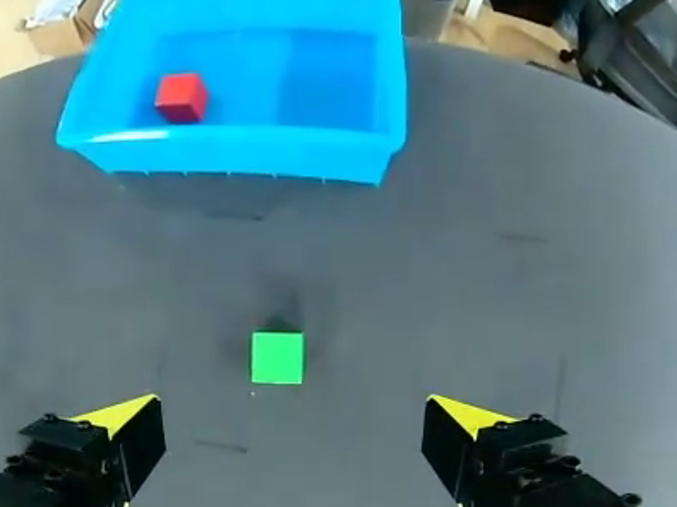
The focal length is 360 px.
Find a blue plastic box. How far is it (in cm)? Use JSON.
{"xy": [235, 155], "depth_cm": 21.5}
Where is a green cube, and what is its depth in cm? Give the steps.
Position in the image: (280, 357)
Edges: (251, 357), (304, 357)
Size in the image = 304 - 251 = 53 px
Real size ≈ 3.0 cm
Distance = focal length × real size / size in the image = 360 × 3.0 / 53 = 20.4 cm
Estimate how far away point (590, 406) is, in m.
0.210
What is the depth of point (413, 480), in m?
0.213
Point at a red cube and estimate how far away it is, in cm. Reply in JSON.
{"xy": [179, 96], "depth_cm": 22.9}
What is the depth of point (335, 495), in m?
0.214
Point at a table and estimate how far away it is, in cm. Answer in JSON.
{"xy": [552, 305], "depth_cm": 22.5}
